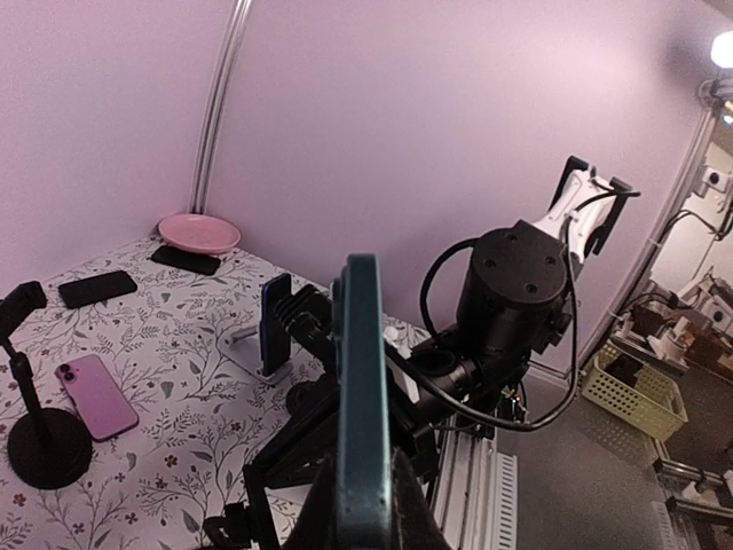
Q1. How do the spot at (573, 188) and the spot at (526, 170) compare, which is closer to the camera? Answer in JSON.
A1. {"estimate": "spot at (573, 188)"}

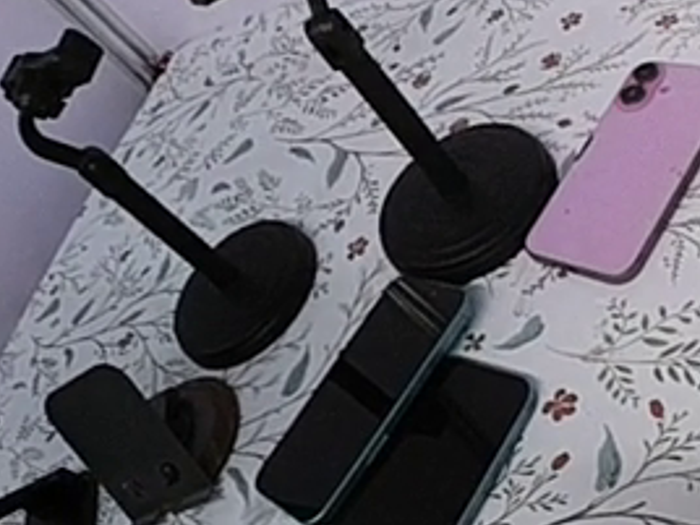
Q2. How do the spot at (223, 317) and the spot at (191, 66) compare, which is closer to the camera? Answer in JSON.
A2. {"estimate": "spot at (223, 317)"}

